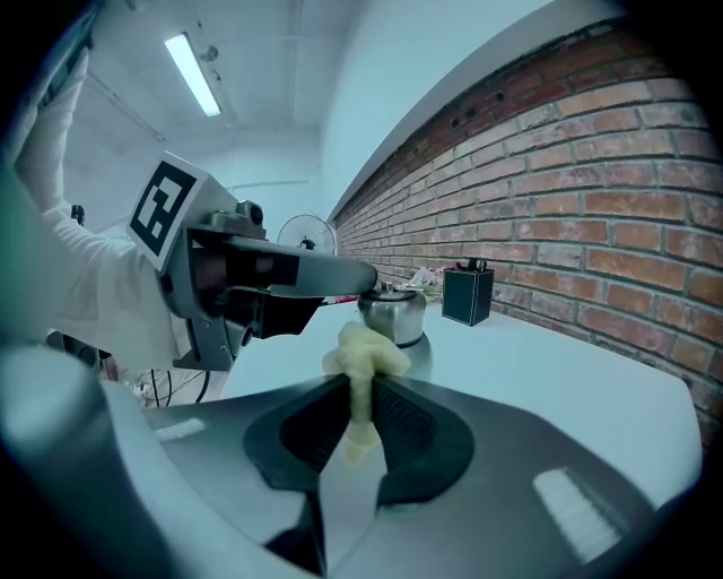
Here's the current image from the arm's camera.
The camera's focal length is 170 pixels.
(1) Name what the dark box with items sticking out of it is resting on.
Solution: The white table.
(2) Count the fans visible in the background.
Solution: There is one fan.
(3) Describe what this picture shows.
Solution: A gripper holds a pale yellow, crumpled-looking object over a white table with a shiny metal pot and a dark box on it, while a second gripper with a black-and-white marker reaches toward the pot beside a brick wall.
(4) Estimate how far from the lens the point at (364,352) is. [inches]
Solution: about 4.0 inches
